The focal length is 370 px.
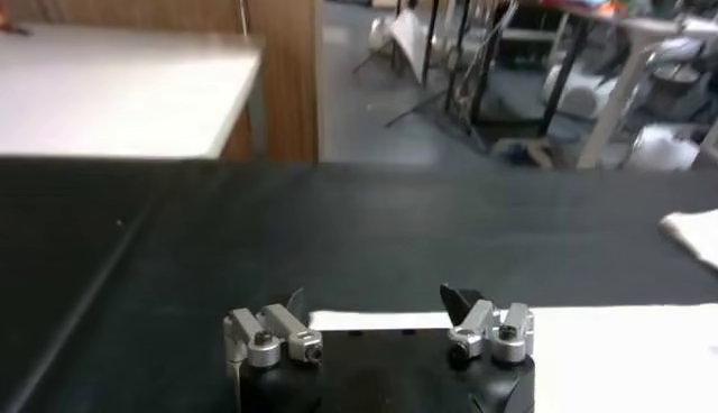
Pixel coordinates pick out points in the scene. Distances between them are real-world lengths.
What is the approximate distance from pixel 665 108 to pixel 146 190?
10.914 feet

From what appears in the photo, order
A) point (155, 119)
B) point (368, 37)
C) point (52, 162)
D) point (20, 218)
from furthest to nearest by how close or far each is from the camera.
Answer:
point (368, 37) → point (155, 119) → point (52, 162) → point (20, 218)

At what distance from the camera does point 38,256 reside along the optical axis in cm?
29.7

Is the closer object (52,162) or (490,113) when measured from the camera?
(52,162)

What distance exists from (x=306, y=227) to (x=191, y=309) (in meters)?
0.119

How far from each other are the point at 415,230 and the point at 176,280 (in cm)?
20.8

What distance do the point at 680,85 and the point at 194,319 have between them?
334.6 cm

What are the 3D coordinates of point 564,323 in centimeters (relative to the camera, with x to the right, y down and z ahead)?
(15.4, 8.7, 27.5)

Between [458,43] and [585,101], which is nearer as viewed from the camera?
[458,43]

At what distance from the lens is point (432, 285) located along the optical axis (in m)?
0.298

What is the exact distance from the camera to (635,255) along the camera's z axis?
0.339m

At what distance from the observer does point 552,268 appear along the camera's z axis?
31.9 centimetres

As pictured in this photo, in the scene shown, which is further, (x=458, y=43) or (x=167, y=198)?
(x=458, y=43)

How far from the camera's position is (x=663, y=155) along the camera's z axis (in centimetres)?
172.4

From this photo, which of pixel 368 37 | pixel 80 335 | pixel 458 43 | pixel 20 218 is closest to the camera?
pixel 80 335

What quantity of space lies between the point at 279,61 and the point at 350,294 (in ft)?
2.502

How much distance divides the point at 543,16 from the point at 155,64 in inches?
142.19

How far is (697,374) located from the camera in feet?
0.815

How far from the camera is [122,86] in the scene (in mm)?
589

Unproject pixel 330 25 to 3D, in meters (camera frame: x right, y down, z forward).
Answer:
(-0.351, -2.162, 4.353)

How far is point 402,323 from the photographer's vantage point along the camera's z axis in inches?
10.52

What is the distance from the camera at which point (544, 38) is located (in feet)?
11.031

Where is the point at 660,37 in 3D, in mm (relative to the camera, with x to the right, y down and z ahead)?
(1028, -581, 1249)
